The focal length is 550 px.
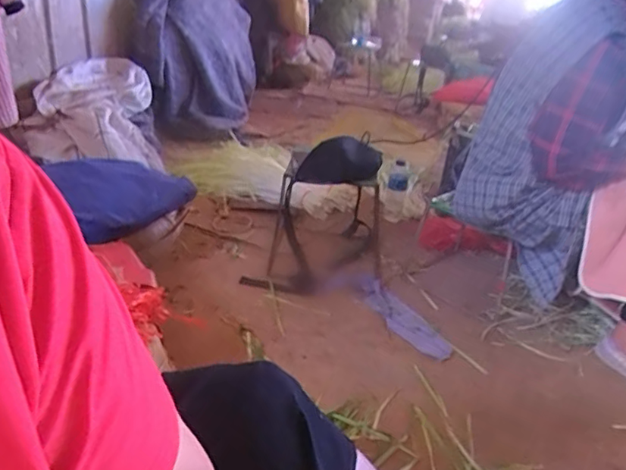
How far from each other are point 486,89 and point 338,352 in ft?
5.494

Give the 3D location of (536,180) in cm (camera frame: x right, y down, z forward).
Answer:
(46.3, -11.3, 114.2)

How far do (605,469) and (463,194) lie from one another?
617 mm

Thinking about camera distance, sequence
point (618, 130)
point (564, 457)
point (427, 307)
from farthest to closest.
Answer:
1. point (427, 307)
2. point (618, 130)
3. point (564, 457)

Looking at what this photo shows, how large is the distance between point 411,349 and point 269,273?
0.427 meters

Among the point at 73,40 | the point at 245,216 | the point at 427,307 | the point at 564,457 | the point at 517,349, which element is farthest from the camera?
the point at 73,40

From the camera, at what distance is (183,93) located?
240.3 cm

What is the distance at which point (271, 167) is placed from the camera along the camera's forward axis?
75.88 inches

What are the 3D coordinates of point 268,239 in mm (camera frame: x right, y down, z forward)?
(-129, 14, 1596)

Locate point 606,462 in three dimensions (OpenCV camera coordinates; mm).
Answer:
(527, 407, 987)

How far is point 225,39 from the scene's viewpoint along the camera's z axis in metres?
2.537

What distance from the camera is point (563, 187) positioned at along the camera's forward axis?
1097 mm

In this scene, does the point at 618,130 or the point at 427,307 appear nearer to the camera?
the point at 618,130

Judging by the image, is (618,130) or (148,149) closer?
(618,130)

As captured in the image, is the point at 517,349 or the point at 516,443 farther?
the point at 517,349

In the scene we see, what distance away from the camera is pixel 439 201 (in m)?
1.431

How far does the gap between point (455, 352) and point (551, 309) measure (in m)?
0.336

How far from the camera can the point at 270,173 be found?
1.912 meters

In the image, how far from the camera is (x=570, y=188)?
1.092 metres

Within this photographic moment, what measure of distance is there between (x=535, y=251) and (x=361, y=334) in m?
0.449

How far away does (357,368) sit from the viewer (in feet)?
3.852

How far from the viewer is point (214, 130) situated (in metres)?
2.511

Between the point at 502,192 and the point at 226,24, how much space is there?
5.794ft
